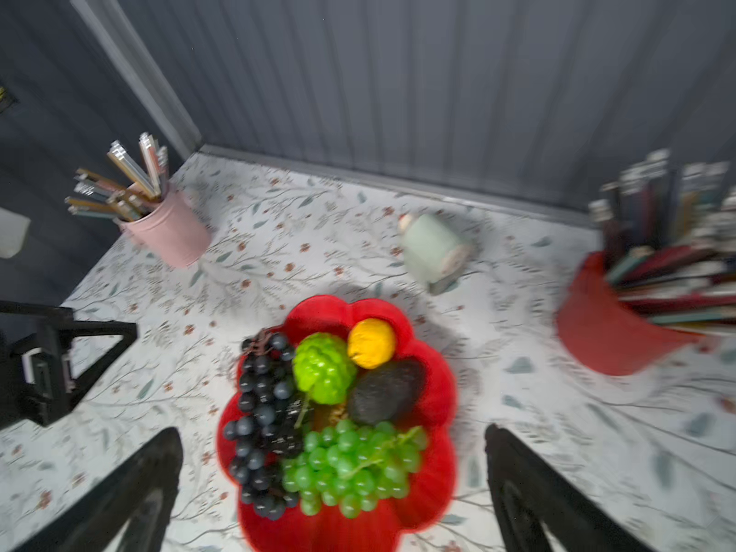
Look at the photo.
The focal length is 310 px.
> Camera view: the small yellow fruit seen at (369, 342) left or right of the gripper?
I'm going with right.
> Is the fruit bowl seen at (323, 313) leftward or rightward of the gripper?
Left, no doubt.
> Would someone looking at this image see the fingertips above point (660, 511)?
Yes.
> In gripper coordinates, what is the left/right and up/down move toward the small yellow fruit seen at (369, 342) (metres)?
Move the gripper 0.039 metres right and 0.131 metres down.
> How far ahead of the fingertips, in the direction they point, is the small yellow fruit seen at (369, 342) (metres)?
0.206 metres.
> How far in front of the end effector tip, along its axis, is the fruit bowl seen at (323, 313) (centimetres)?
I'd say 26.8 centimetres.
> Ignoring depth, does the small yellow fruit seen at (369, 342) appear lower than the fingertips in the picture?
No.
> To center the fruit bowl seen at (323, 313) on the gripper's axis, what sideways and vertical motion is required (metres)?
The in-plane displacement from the gripper axis to the fruit bowl seen at (323, 313) amounts to 0.013 metres left and 0.138 metres down.
